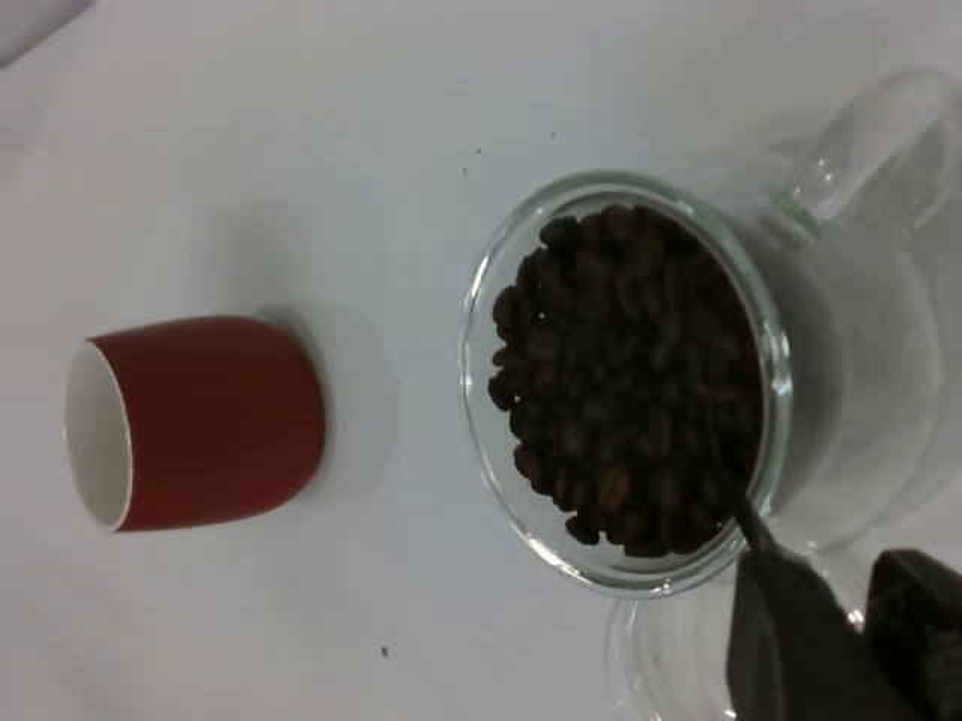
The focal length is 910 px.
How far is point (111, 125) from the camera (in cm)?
55.1
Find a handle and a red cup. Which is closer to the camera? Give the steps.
Handle: pixel (890, 146), depth ≈ 21.4 cm
Red cup: pixel (196, 416), depth ≈ 36.5 cm
Comparison: 21.4 < 36.5
Closer: handle
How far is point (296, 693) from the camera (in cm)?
45.6
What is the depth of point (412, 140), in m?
0.344
